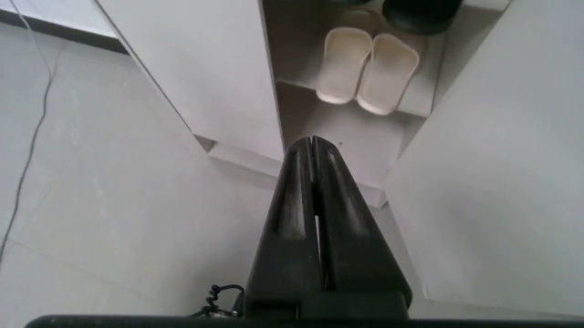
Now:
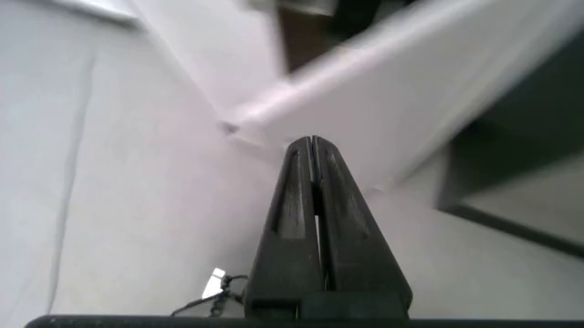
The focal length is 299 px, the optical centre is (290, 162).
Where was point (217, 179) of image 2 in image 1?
[189, 200]
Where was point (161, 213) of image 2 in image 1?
[121, 240]
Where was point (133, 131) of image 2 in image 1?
[96, 149]
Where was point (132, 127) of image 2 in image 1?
[96, 144]
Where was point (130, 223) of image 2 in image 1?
[84, 253]
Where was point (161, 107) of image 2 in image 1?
[129, 122]
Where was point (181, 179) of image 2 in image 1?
[147, 200]
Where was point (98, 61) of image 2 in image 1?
[63, 76]
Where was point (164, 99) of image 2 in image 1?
[134, 115]
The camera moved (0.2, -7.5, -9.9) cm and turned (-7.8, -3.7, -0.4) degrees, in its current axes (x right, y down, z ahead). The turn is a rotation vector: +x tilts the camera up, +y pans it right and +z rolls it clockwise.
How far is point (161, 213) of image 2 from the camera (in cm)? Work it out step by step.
Same point in image 1: (121, 240)
Lens distortion: small
With the camera's turn undone = (121, 240) rotated by (7.8, 3.7, 0.4) degrees = (149, 195)
Disparity in y = 195 - 213 = -18 px
Pixels from centre = 195 - 162 = 33 px
Depth = (focal length × move down - pixels from centre × move ahead) / disparity = (299 × (-7.5) - 33 × (-9.9)) / (-18) = (-2242.5 - (-326.7)) / (-18) = -1915.8 / (-18) = 106.4 cm
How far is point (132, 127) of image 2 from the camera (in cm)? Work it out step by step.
Same point in image 1: (96, 144)
Lens distortion: small
With the camera's turn undone = (96, 144) rotated by (7.8, 3.7, 0.4) degrees = (120, 103)
Disparity in y = 103 - 127 = -24 px
Pixels from centre = 103 - 162 = -59 px
Depth = (focal length × move down - pixels from centre × move ahead) / disparity = (299 × (-7.5) - (-59) × (-9.9)) / (-24) = (-2242.5 - 584.1) / (-24) = -2826.6 / (-24) = 117.8 cm
